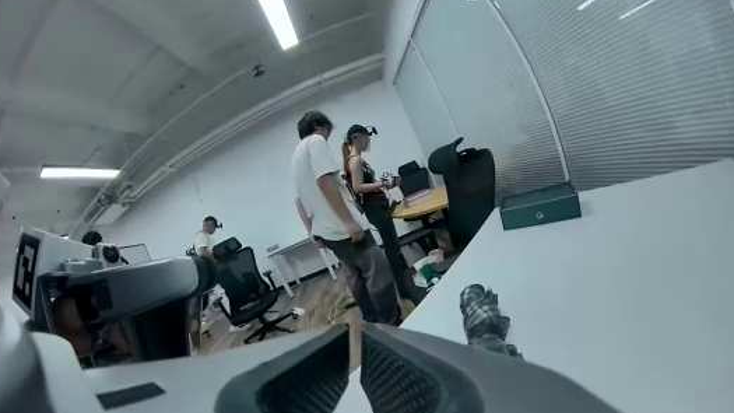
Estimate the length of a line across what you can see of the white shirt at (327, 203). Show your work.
Actual size ≈ 64.0 cm
Edge pixels: (297, 145), (346, 238)
Size in pixels = √((346 - 297)² + (238 - 145)²) = 105 px
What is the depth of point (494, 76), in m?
1.115
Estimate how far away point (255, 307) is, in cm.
175.7
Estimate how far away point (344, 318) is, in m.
1.813
